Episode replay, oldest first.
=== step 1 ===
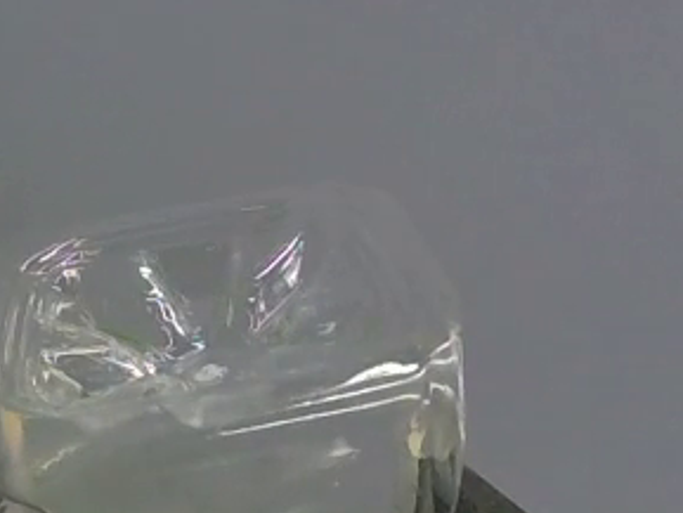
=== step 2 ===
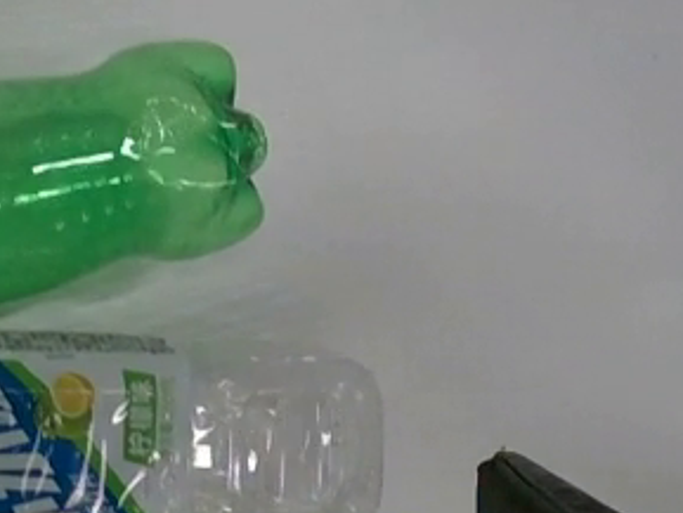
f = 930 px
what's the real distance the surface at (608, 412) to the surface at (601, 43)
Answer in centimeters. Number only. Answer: 17
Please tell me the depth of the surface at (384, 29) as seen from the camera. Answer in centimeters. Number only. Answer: 37
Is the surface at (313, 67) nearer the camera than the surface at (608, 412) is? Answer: yes
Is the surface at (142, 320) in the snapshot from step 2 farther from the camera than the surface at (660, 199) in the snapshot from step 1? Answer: no
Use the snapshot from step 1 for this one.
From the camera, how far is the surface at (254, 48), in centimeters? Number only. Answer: 46
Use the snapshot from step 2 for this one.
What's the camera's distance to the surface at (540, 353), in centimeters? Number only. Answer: 40
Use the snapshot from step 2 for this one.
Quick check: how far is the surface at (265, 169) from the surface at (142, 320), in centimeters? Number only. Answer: 7
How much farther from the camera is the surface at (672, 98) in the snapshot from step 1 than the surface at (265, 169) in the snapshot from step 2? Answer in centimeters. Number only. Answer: 13
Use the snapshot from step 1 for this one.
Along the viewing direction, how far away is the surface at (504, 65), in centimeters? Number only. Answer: 47
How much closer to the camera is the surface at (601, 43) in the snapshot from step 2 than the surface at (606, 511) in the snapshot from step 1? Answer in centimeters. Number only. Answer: 7
